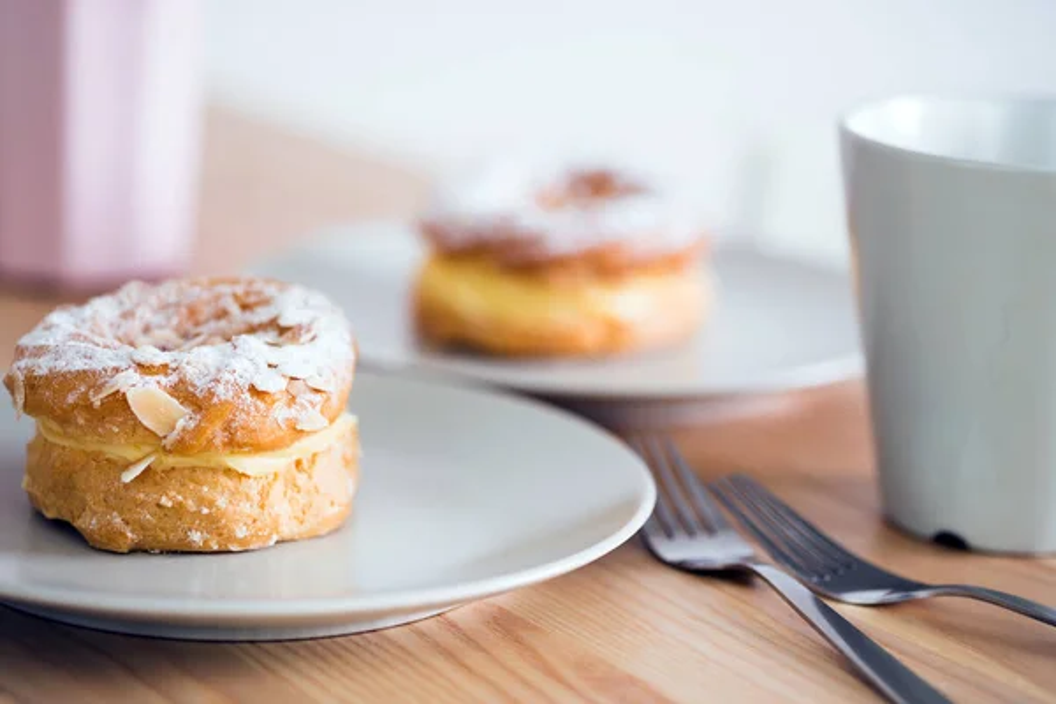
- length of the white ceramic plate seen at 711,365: 186 mm.
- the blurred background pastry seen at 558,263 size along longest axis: 83 mm.
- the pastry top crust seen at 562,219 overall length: 83 mm.
